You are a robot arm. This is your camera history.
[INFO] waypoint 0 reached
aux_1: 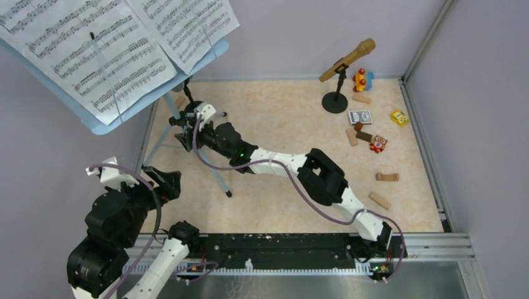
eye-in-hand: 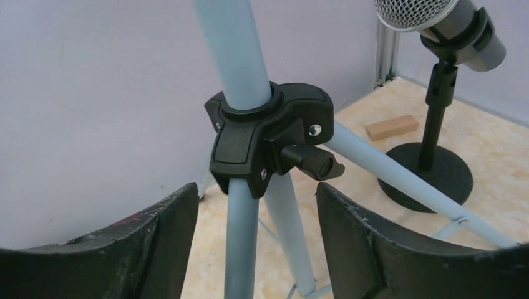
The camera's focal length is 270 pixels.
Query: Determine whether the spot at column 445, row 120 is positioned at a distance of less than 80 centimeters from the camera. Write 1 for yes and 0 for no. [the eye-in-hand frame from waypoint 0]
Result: 1
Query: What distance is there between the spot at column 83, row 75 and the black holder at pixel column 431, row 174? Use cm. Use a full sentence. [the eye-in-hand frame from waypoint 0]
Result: The distance separating the spot at column 83, row 75 and the black holder at pixel column 431, row 174 is roughly 44.9 centimeters.
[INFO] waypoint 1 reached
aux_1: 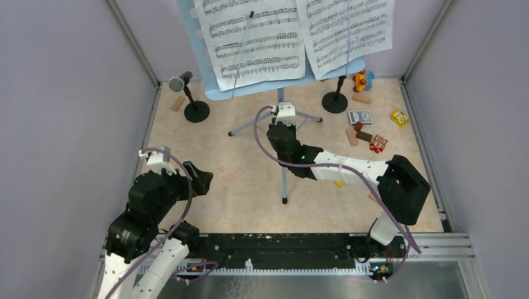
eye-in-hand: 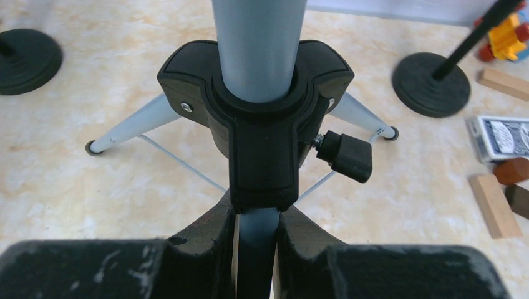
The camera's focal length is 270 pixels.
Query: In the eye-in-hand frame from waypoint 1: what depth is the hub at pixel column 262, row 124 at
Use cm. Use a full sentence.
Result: By my estimate, the hub at pixel column 262, row 124 is 9.3 centimeters from the camera.
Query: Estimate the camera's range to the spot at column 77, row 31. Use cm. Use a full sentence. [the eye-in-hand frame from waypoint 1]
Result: The distance from the camera to the spot at column 77, row 31 comes out to 42.3 centimeters.
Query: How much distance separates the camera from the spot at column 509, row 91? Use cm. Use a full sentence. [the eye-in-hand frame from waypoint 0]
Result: From the lens, the spot at column 509, row 91 is about 41.1 centimeters away.
